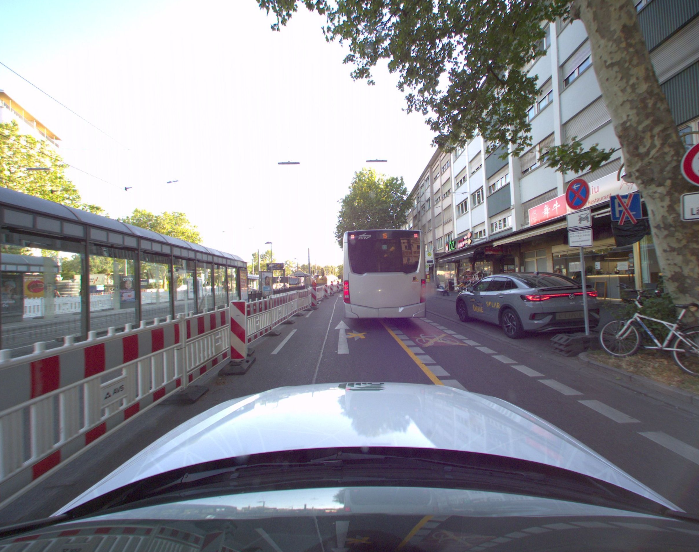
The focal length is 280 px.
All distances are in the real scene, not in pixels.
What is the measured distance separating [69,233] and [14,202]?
81 cm

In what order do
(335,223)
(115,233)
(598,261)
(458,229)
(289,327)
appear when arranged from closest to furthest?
(115,233) < (289,327) < (598,261) < (458,229) < (335,223)

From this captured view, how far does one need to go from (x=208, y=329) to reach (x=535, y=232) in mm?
13152

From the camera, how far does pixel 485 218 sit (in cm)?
2070

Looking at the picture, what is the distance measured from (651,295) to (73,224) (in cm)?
981

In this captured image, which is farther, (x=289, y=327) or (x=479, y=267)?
(x=479, y=267)

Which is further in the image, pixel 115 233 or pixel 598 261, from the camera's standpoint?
pixel 598 261

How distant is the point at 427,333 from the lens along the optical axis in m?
7.85

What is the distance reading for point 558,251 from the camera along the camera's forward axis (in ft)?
45.2

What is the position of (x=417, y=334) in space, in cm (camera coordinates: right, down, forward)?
(188, 160, 768)

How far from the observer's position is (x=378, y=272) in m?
8.32

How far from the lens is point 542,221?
38.3 ft

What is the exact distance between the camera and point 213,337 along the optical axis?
4.72 metres

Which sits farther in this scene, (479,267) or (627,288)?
(479,267)

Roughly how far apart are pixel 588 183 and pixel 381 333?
18.5 feet

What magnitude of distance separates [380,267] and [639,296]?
17.9 ft

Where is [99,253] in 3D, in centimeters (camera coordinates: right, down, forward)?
(-661, -59, 766)

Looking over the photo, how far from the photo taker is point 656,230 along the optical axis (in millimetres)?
3969

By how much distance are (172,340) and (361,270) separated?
5.46m

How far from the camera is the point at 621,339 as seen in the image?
4.87 m

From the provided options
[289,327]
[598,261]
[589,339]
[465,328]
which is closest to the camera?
[589,339]

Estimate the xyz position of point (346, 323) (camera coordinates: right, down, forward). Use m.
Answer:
(-0.09, 1.64, 9.81)

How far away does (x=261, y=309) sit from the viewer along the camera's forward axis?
7328mm
